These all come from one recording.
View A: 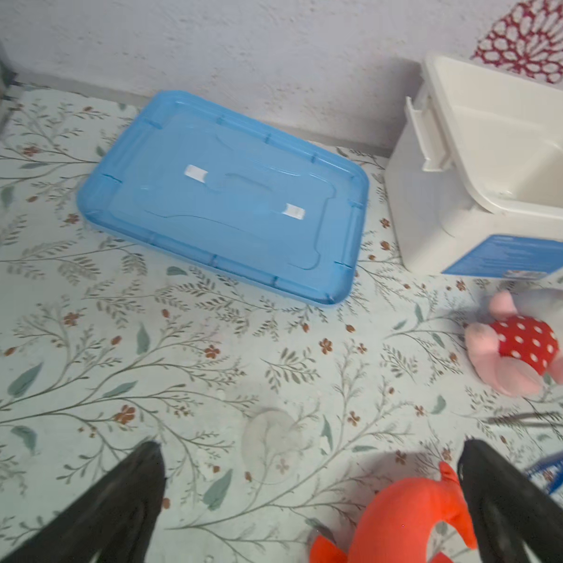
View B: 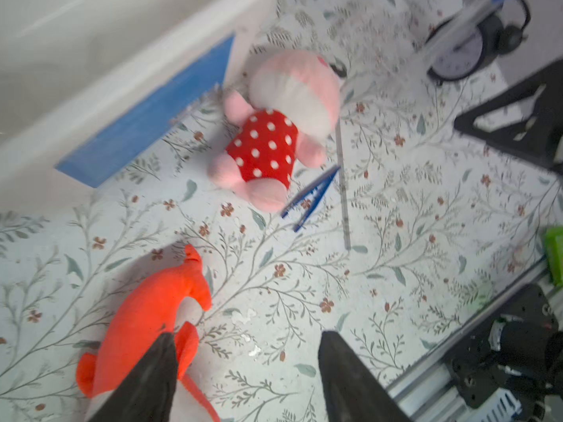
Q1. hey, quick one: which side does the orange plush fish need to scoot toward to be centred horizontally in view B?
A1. Right

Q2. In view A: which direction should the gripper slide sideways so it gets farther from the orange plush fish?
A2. Left

